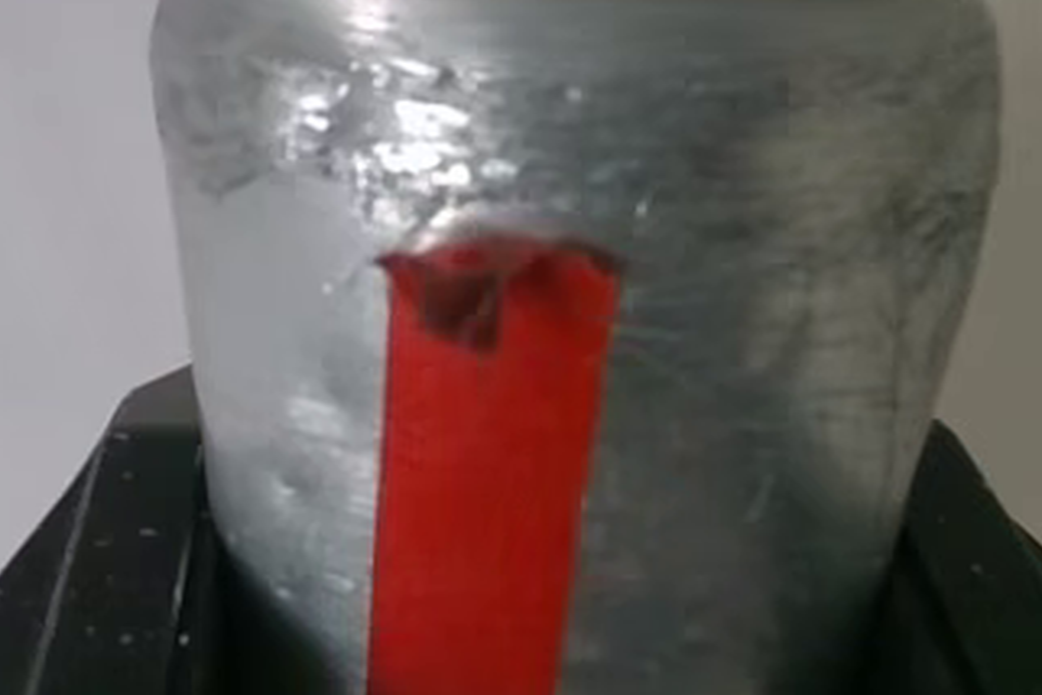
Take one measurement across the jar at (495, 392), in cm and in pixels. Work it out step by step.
Physical span ≈ 3.9 cm
Edge pixels: (191, 371), (929, 424)
Span in pixels = sqrt((929 - 191)^2 + (424 - 371)^2) = 740 px
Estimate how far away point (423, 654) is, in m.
0.06
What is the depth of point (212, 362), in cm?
6.6
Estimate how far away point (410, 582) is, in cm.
6.1
